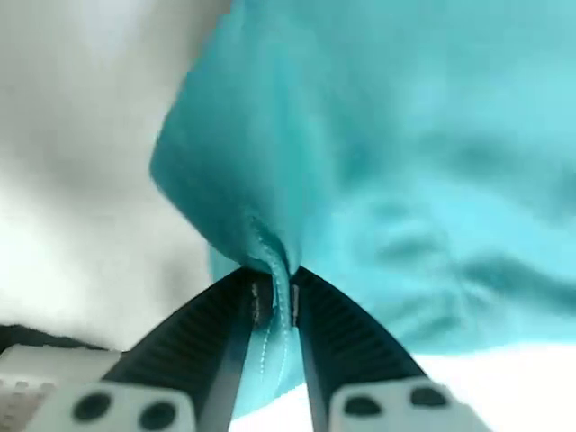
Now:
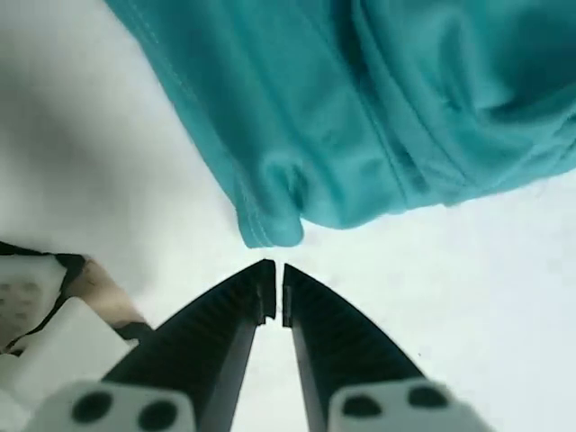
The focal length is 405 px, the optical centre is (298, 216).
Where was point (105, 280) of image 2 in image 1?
hidden
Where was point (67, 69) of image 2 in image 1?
[150, 187]
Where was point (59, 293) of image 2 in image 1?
hidden
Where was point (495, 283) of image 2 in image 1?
[562, 388]
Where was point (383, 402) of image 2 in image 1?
on the gripper
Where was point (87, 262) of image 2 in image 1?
hidden
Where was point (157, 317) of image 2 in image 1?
hidden
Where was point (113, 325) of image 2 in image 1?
hidden
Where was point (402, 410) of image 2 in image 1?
on the gripper
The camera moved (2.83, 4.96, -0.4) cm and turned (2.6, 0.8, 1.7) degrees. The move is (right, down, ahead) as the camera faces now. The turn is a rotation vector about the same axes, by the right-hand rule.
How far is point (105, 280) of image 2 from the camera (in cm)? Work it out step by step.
Same point in image 1: hidden, so can't triangulate
Estimated depth ≈ 18.0 cm
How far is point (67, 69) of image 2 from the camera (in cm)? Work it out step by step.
Same point in image 1: (150, 187)
Lens distortion: small
Without the rotation = (150, 187) rotated by (-2.6, -0.8, -1.7) degrees = (143, 210)
Parallax in y = 210 - 69 = 141 px
Pixels from centre = 210 - 216 = -6 px
Depth = (focal length × move down - pixels from centre × move ahead) / parallax = (405 × 4.96 - (-6) × (-0.4)) / 141 = (2008.8 - 2.4) / 141 = 2006.4 / 141 = 14.2 cm
